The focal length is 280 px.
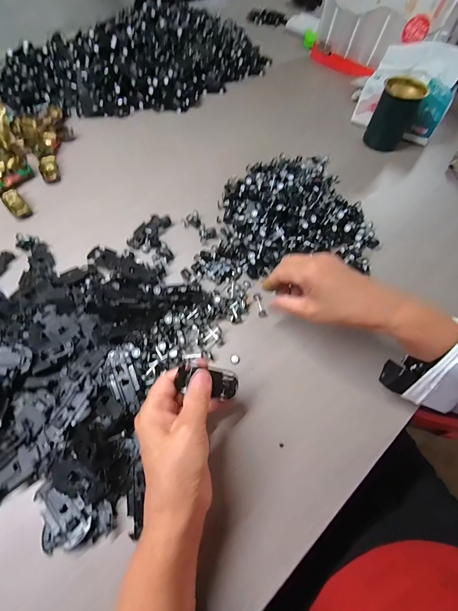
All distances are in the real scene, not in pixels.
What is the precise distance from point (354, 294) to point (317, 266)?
0.046 metres

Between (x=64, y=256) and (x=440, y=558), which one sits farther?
(x=64, y=256)

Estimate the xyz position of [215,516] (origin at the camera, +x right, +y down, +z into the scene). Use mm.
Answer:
(-13, 206, 275)

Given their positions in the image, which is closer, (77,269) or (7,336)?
(7,336)

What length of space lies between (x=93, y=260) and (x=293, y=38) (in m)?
0.895

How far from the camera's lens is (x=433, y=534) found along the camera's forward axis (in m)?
0.451

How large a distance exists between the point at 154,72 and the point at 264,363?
65.6 cm

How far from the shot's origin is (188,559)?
211 mm

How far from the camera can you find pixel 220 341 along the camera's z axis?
356 millimetres

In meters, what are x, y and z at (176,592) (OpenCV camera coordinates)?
(-0.037, 0.202, 0.199)

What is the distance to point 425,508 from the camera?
1.516ft

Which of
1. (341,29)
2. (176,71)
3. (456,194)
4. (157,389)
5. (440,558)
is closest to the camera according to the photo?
(157,389)

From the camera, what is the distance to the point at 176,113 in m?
0.608

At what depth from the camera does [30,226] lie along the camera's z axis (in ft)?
1.435

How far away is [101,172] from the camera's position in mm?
534

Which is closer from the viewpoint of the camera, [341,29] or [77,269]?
[77,269]

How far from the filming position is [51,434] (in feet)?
0.951

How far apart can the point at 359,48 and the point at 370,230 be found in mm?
574

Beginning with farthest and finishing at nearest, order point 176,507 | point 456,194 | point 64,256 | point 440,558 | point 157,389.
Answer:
1. point 456,194
2. point 64,256
3. point 440,558
4. point 157,389
5. point 176,507

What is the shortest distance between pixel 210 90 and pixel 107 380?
0.672 m

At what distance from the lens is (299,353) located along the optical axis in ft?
1.159

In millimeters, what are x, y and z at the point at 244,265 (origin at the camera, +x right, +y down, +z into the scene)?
(23, -58, 406)

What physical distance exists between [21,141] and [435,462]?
58.10 inches
